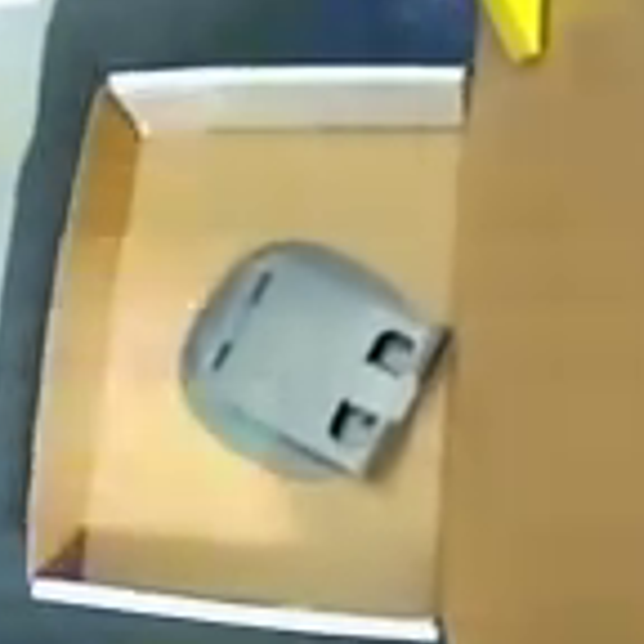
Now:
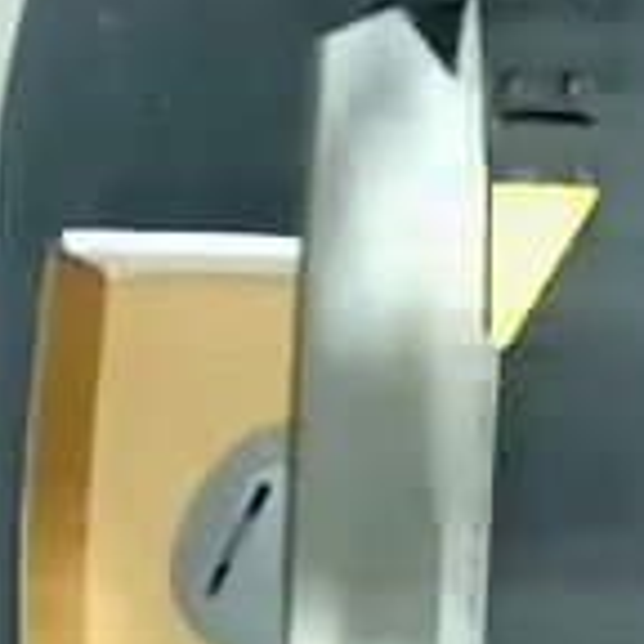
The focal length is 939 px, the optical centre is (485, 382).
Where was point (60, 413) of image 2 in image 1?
[90, 226]
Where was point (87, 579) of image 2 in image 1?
[101, 381]
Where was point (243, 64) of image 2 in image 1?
out of view
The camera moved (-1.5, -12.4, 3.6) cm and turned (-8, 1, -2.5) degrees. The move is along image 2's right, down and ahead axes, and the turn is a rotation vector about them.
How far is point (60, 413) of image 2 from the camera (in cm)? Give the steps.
Same point in image 1: (90, 226)
Lens distortion: too large to triangulate
Depth by eye ≈ 28.7 cm
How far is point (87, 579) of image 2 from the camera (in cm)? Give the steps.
Same point in image 1: (101, 381)
Lens distortion: too large to triangulate
Depth by eye ≈ 30.3 cm
